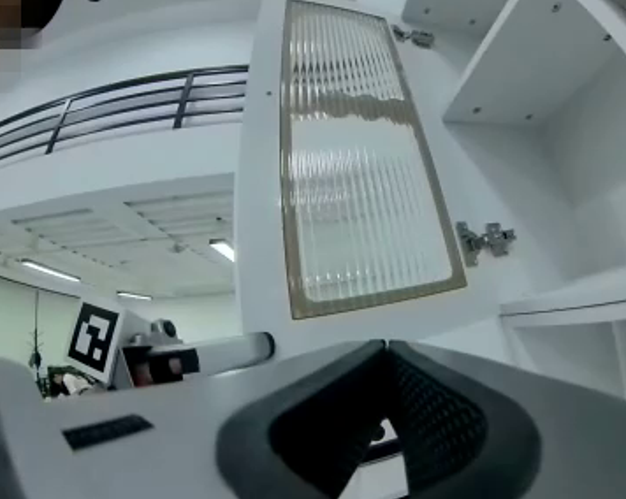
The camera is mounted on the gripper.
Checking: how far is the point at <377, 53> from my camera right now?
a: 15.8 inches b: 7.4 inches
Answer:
a
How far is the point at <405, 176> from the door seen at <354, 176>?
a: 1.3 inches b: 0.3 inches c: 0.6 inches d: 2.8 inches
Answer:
d
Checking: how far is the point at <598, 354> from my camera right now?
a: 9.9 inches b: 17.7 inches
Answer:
a
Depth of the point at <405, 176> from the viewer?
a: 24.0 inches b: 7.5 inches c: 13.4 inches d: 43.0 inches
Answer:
c
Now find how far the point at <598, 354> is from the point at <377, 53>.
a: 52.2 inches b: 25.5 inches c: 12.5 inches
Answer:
b
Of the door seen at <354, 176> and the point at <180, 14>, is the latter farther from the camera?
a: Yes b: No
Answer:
a
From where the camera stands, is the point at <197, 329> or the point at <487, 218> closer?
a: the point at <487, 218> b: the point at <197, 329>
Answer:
a
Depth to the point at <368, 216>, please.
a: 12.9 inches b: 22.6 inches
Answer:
a
